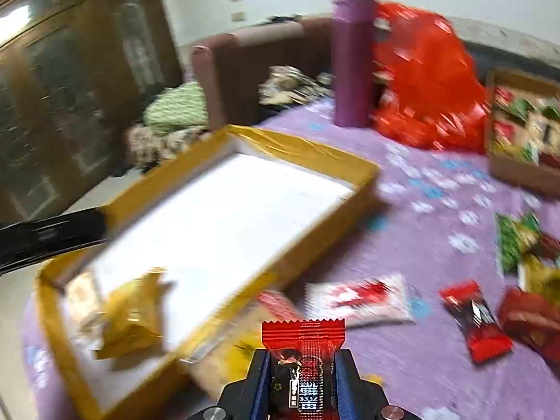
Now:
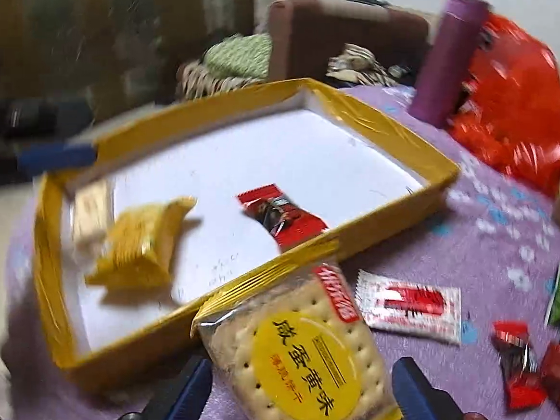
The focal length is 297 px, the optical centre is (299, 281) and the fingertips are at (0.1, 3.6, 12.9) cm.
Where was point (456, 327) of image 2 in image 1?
[405, 307]
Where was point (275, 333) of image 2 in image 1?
[241, 355]
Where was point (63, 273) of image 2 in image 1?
[74, 354]
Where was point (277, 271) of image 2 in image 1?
[232, 308]
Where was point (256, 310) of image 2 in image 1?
[224, 342]
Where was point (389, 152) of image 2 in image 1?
[317, 170]
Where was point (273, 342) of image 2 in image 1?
[239, 362]
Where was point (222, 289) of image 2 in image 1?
[196, 333]
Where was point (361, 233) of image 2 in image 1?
[296, 255]
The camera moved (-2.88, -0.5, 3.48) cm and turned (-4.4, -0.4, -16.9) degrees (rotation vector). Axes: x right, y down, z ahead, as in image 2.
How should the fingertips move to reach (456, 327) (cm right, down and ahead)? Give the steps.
Match in image 1: (405, 307)
Lens distortion: too large to triangulate
Depth ≈ 16.4 cm
Right of the camera ≈ 9.7 cm
Down from the camera ≈ 2.9 cm
Offset = (right, down, depth) - fingertips = (9.7, 2.9, 16.4) - (0.1, 3.6, 12.9) = (9.6, -0.7, 3.5) cm
Is that point where the fingertips would close? no
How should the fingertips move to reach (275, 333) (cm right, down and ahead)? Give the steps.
Match in image 1: (241, 355)
Lens distortion: too large to triangulate
Depth ≈ 12.2 cm
Right of the camera = (x - centre x) * depth / focal length = (275 - 299) * 12.2 / 297 = -1.0 cm
Down from the camera = (y - centre y) * depth / focal length = (333 - 281) * 12.2 / 297 = 2.1 cm
Offset = (right, down, depth) - fingertips = (-1.0, 2.1, 12.2) - (0.1, 3.6, 12.9) = (-1.1, -1.5, -0.7) cm
Is that point where the fingertips would close? maybe
